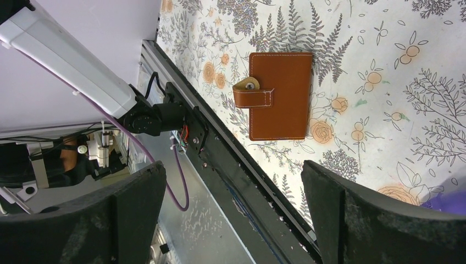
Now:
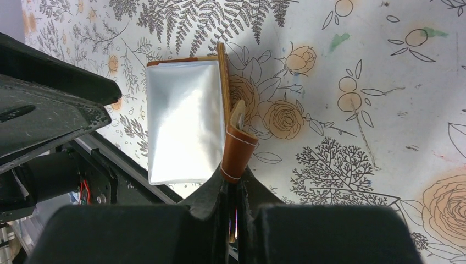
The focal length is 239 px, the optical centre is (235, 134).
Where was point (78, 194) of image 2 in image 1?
[176, 132]
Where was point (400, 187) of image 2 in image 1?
[368, 184]
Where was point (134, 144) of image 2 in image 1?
[226, 114]
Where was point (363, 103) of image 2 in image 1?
[363, 138]
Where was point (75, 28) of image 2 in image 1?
[202, 25]
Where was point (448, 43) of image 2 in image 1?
[409, 124]
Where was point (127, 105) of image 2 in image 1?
[228, 89]
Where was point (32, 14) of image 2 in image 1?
[171, 0]
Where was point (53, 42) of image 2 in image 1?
[182, 26]
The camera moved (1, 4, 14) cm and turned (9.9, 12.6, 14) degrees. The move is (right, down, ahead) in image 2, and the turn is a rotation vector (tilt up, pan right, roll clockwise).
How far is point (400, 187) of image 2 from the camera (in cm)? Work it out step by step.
Same point in image 1: (368, 184)
Lens distortion: small
Corrected for the turn = (368, 184) rotated by (-9.9, -12.6, -14) degrees = (322, 195)
Disparity in x = 322 - 400 = -78 px
Pixels from centre = 322 - 235 = 87 px
Depth = (focal length * move right - pixels from centre * move ahead) / disparity = (239 * 1 - 87 * 14) / (-78) = (239 - 1218) / (-78) = -979 / (-78) = 12.6 cm
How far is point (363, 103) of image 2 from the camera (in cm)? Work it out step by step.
Same point in image 1: (363, 138)
Lens distortion: small
Corrected for the turn = (363, 138) rotated by (-9.9, -12.6, -14) degrees = (305, 155)
Disparity in x = 305 - 363 = -58 px
Pixels from centre = 305 - 235 = 70 px
Depth = (focal length * move right - pixels from centre * move ahead) / disparity = (239 * 1 - 70 * 14) / (-58) = (239 - 980) / (-58) = -741 / (-58) = 12.8 cm
